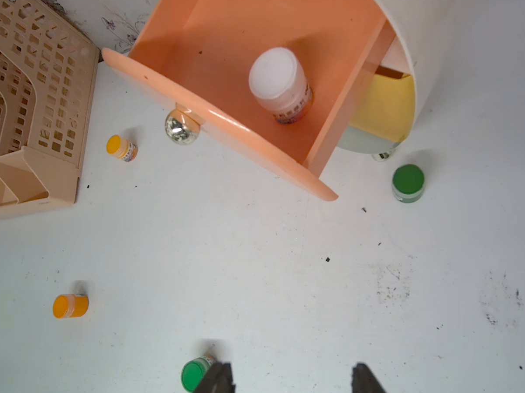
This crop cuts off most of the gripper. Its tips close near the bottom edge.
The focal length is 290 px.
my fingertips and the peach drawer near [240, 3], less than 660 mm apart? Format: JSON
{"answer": true}

